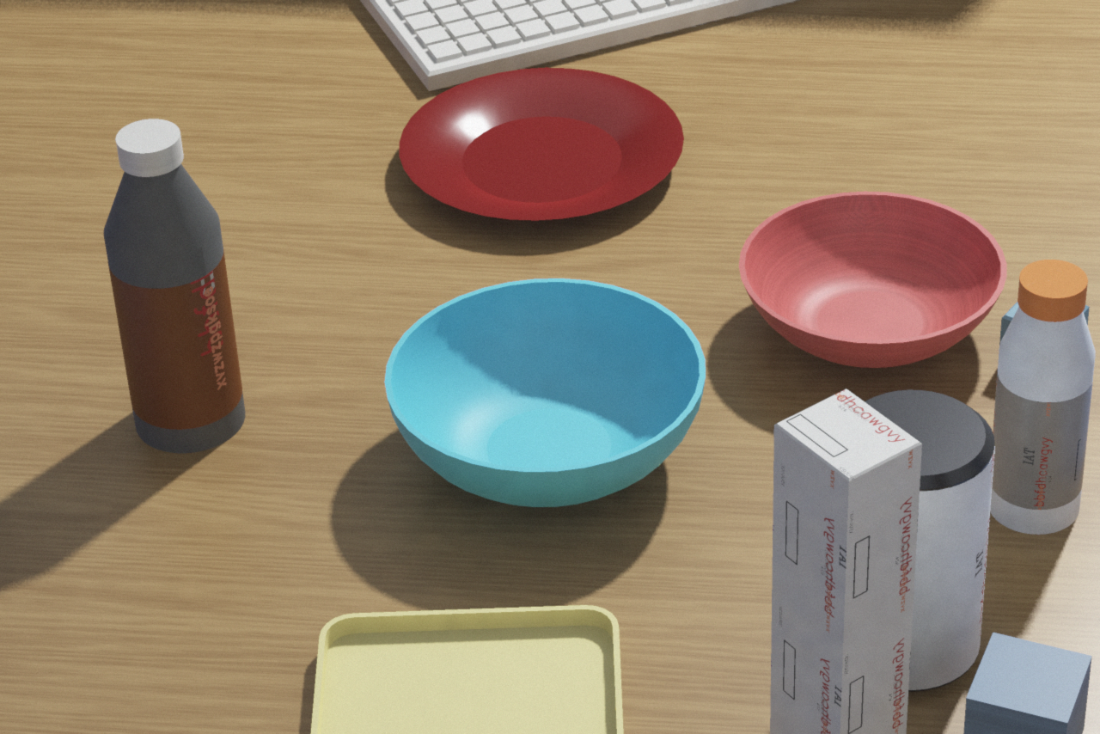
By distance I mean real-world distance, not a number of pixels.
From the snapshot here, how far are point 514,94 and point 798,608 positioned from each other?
575 mm

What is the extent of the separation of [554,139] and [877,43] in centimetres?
22.0

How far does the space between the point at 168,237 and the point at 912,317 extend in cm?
39.0

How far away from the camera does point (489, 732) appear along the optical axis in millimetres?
1173

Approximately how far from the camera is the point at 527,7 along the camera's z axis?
165.2 cm

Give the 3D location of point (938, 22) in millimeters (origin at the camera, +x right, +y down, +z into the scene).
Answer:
(236, -209, 1651)

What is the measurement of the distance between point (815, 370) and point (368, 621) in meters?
0.289

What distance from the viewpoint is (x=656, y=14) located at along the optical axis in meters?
1.645

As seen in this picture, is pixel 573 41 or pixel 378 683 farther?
pixel 573 41

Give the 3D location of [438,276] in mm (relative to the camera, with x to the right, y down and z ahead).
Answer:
(-60, -49, 1456)

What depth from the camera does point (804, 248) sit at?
1.428 m

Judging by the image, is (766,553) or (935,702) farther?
(766,553)

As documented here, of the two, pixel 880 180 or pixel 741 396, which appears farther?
pixel 880 180

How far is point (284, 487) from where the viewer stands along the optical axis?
51.88 inches

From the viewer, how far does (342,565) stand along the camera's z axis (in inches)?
49.99

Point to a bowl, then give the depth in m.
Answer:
[872,277], 1.430 m

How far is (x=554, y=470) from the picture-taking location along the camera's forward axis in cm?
124.0

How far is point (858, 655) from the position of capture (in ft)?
3.515
